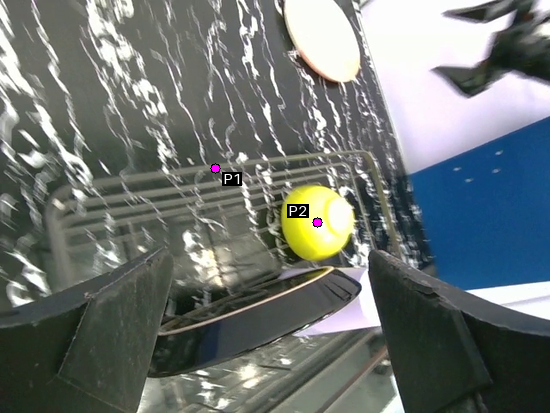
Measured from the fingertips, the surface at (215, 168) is 0.31 metres away.
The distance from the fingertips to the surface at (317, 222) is 0.30 metres.
